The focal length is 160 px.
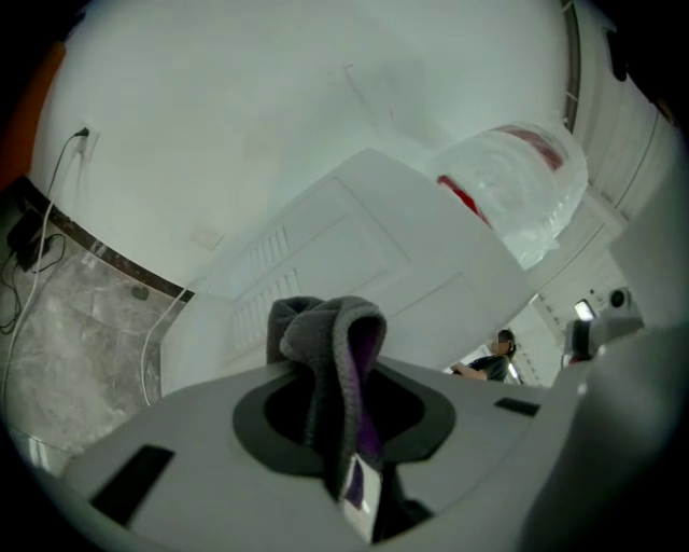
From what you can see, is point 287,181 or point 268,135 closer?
point 268,135

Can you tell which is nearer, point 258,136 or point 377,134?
point 258,136

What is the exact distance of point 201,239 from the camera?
36.9 cm

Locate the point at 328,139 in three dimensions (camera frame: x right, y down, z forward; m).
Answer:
(-0.038, -0.330, 0.324)

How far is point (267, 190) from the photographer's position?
35.8 centimetres

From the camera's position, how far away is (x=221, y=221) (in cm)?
36.2

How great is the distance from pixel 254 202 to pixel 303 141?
19.1 cm

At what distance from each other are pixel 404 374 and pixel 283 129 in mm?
455

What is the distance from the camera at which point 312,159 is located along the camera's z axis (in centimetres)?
34.5

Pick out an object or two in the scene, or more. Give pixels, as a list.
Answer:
- dark grey cloth (328, 368)

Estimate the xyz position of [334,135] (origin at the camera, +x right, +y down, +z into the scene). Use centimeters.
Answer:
(-2.5, -34.1, 32.1)

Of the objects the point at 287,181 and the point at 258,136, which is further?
the point at 287,181

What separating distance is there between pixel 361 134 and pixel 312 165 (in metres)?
0.150

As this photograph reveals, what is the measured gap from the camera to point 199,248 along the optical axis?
382 mm

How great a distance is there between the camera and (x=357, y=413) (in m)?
0.070

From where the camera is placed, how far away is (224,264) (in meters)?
0.449

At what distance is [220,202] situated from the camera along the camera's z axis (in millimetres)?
328
